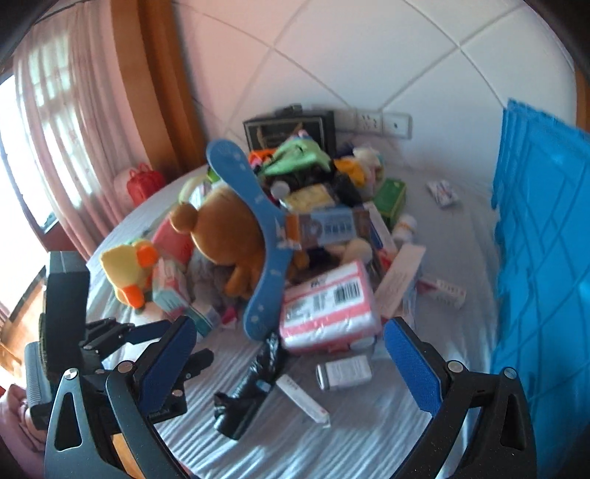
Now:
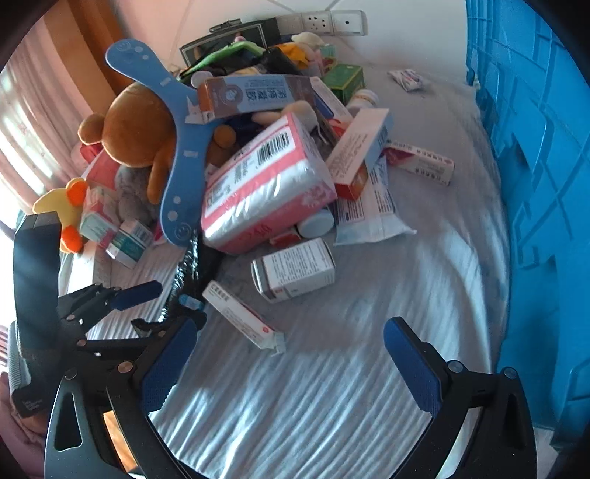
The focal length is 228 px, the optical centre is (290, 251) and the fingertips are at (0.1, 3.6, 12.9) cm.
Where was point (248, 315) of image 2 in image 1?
[311, 400]
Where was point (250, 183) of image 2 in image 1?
[328, 317]
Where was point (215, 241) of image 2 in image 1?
[291, 347]
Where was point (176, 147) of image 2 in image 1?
[264, 264]
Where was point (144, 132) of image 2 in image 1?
[237, 241]
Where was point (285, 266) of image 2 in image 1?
[341, 372]
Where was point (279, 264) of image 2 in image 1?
[337, 370]
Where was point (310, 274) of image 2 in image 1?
[356, 378]
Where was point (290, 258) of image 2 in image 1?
[345, 367]
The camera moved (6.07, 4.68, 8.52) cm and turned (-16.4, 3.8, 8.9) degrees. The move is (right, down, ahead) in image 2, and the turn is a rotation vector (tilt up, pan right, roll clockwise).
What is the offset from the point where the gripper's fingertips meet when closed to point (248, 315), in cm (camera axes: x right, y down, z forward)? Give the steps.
Match in image 1: (311, 400)
Lens distortion: too large to triangulate
Depth by eye ~ 16.8 cm
Right of the camera ~ -3.2 cm
Down from the camera ~ 4.9 cm
From the fingertips = (right, down, depth) - fingertips = (-3.2, 4.9, 16.8) - (0.1, 3.6, 12.9) = (-3.3, 1.3, 3.9) cm
Would the fingertips close on that exact spot? no
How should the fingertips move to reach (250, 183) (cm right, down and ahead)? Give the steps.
Match in image 1: (328, 317)
Lens distortion: small
With the camera's turn undone = (328, 317) rotated by (16.4, -3.8, -8.9) degrees = (316, 245)
Disparity in x = 316 - 250 = 66 px
Pixels from centre = 316 - 290 = 26 px
Depth = (focal length * move right - pixels from centre * move ahead) / disparity = (228 * 6.07 - 26 * 8.52) / 66 = (1383.96 - 221.52) / 66 = 1162.44 / 66 = 17.6 cm
Right of the camera ~ -3.2 cm
Down from the camera ~ -5.5 cm
From the fingertips = (right, down, depth) - fingertips = (-3.2, -5.5, 17.6) - (0.1, 3.6, 12.9) = (-3.3, -9.1, 4.7) cm
Would the fingertips close on that exact spot? no
